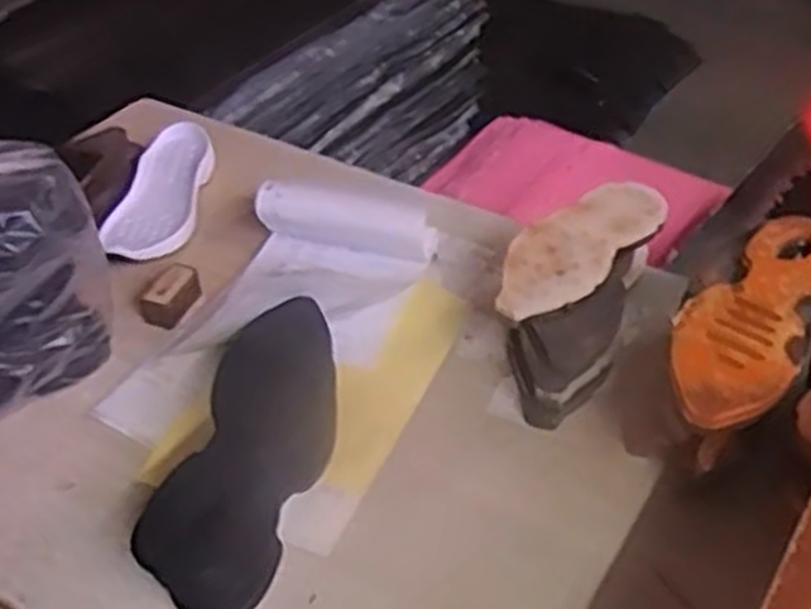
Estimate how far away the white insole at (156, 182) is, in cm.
113.8
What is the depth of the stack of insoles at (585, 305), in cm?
94.8
